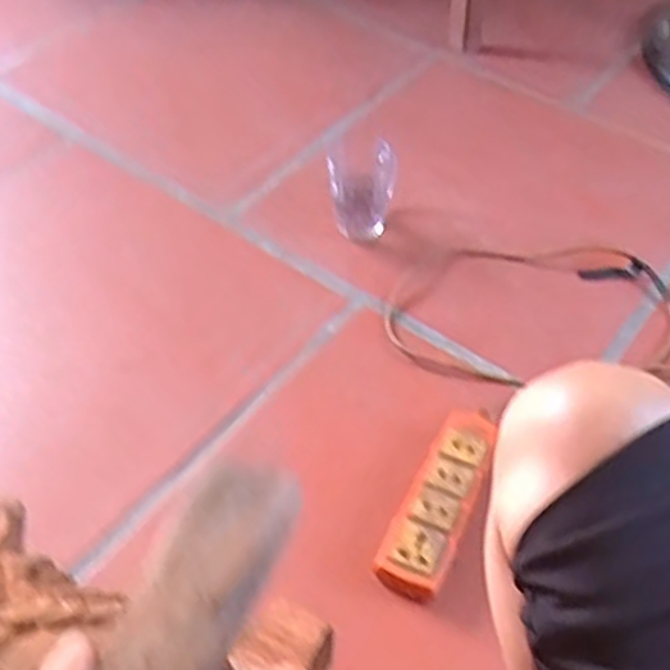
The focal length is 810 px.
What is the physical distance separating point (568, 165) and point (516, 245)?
19.8 centimetres

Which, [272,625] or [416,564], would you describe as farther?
[416,564]

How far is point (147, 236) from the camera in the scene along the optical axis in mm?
1078

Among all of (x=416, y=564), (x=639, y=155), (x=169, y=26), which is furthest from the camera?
(x=169, y=26)

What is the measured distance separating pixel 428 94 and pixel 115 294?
57.6 centimetres

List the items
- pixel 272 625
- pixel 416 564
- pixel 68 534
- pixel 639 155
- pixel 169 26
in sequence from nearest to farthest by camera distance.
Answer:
1. pixel 272 625
2. pixel 416 564
3. pixel 68 534
4. pixel 639 155
5. pixel 169 26

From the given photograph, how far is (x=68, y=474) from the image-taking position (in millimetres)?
853

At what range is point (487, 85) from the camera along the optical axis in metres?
1.329

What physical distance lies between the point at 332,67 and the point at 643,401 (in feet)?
3.453

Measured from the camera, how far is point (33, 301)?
101.9cm

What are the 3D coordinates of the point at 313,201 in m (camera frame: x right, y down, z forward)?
(-0.029, -0.180, 1.109)

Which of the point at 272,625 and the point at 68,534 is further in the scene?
the point at 68,534

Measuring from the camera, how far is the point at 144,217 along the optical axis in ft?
3.627

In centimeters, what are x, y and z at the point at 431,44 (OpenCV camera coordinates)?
(16.6, -50.1, 141.4)

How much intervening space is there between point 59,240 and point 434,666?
0.722 m

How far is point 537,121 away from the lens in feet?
4.144

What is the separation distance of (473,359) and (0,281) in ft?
1.964

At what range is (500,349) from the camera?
957 mm

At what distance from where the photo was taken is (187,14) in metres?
1.480

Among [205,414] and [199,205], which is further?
[199,205]

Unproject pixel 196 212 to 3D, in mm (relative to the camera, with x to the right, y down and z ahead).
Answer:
(-184, -163, 1098)

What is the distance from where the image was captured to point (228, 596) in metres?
0.350

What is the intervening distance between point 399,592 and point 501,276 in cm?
43.0
